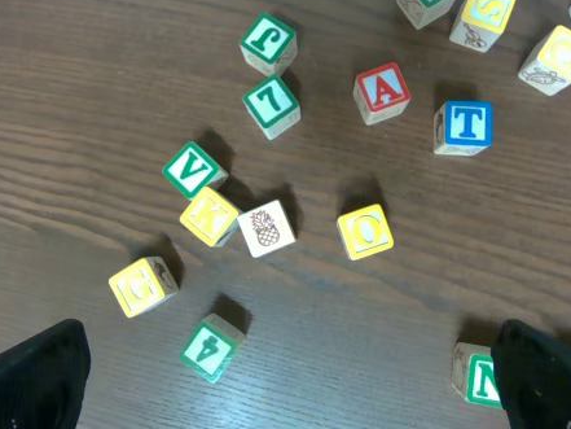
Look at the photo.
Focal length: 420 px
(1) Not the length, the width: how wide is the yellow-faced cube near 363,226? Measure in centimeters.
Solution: 3.1
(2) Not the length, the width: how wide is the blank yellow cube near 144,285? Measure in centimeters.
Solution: 3.7
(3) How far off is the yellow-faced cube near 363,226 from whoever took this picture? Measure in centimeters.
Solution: 27.5
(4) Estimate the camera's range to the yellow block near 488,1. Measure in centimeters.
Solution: 28.6
